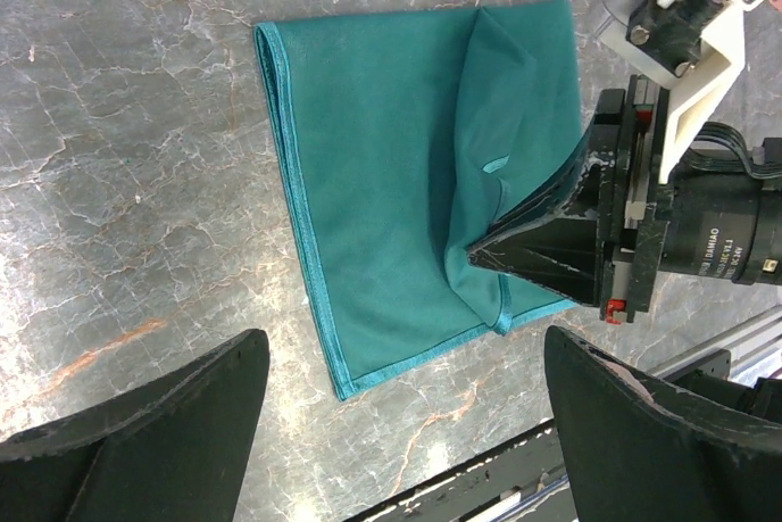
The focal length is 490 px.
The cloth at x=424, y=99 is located 22.4 cm from the end effector's fingertips.
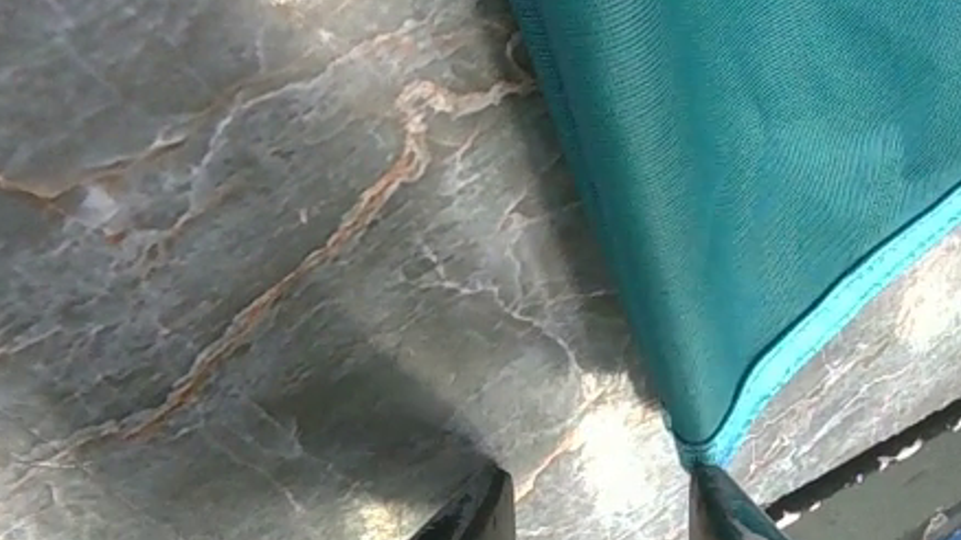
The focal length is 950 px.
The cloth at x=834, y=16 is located 7.7 cm from the end effector's fingertips.
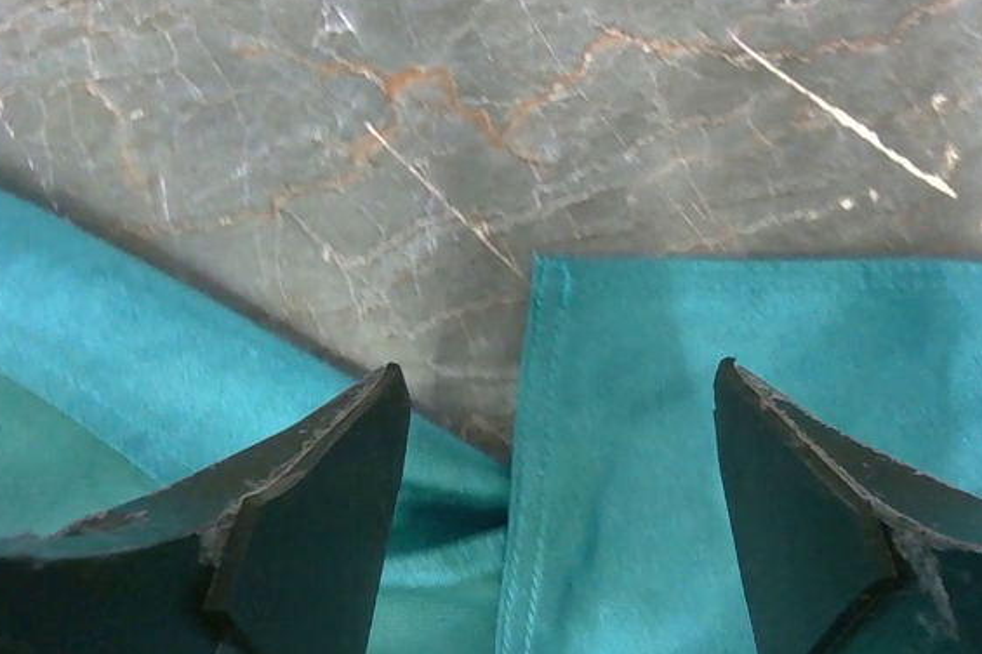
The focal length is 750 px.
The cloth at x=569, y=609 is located 6.5 cm from the end effector's fingertips.
